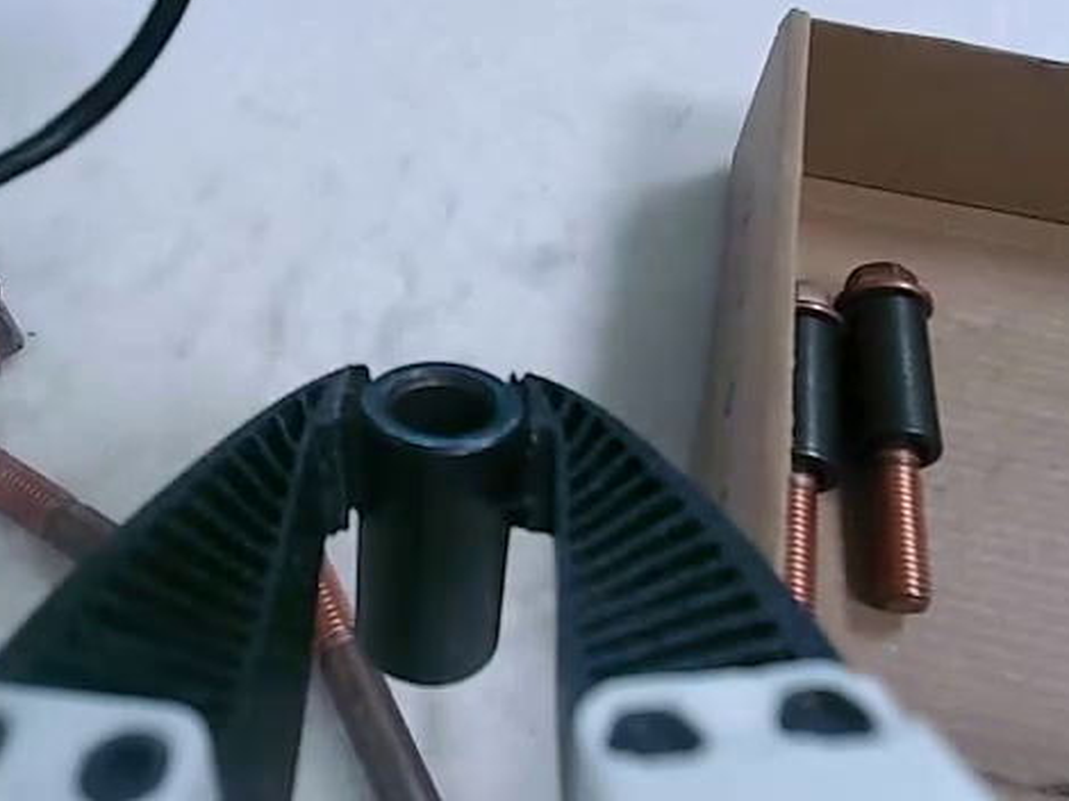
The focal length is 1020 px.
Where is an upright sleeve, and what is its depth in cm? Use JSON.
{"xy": [440, 554], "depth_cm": 12.5}
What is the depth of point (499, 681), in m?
0.194
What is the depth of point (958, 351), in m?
0.243
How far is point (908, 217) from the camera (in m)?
0.265
